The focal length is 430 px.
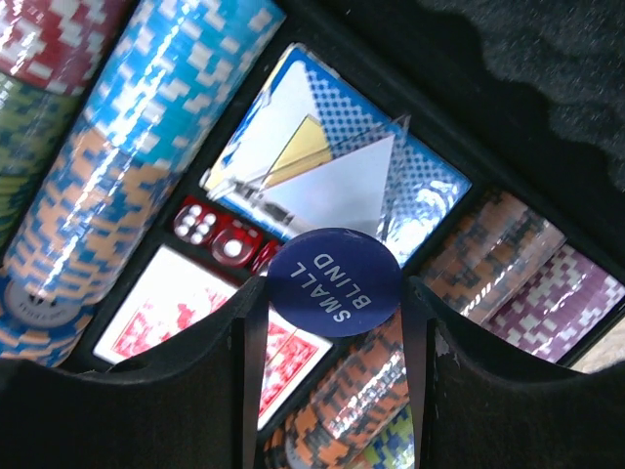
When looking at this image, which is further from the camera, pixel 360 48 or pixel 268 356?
pixel 268 356

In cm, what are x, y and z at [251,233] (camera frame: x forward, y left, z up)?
(18.2, 2.5, 0.1)

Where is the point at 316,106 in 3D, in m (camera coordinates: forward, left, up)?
(0.160, -0.002, 0.048)

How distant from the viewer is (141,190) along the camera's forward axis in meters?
0.154

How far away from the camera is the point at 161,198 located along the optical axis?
0.533 ft

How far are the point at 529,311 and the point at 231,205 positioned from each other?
0.448ft

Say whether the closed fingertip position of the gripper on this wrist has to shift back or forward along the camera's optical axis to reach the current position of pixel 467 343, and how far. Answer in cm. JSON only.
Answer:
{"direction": "back", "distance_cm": 6.4}

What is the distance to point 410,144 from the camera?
0.166 m

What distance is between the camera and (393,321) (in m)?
0.186

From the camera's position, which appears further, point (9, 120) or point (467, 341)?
point (9, 120)

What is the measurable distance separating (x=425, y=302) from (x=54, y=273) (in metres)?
0.133

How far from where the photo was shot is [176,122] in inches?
5.69

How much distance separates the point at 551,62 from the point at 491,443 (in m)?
0.118

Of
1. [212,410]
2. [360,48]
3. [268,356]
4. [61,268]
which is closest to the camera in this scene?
[212,410]

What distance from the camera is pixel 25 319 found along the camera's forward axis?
0.570ft

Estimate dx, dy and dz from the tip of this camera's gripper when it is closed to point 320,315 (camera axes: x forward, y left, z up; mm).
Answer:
(3, 5, -11)

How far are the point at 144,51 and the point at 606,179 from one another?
0.171m

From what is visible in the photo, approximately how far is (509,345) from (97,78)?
157mm

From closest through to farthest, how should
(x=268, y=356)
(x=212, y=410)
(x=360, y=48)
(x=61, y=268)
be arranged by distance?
(x=212, y=410)
(x=360, y=48)
(x=61, y=268)
(x=268, y=356)

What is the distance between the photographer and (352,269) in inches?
5.61

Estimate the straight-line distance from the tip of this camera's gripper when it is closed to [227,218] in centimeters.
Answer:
5.8

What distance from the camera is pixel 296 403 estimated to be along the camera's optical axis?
0.702 feet

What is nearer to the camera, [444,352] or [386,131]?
[444,352]

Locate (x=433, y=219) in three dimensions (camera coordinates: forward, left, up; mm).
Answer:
(178, -52, 6)

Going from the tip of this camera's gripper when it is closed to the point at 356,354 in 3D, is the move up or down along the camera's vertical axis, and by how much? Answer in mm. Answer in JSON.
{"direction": "down", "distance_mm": 38}

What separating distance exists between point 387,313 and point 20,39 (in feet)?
0.473

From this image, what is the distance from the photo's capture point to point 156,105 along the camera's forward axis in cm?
14.0
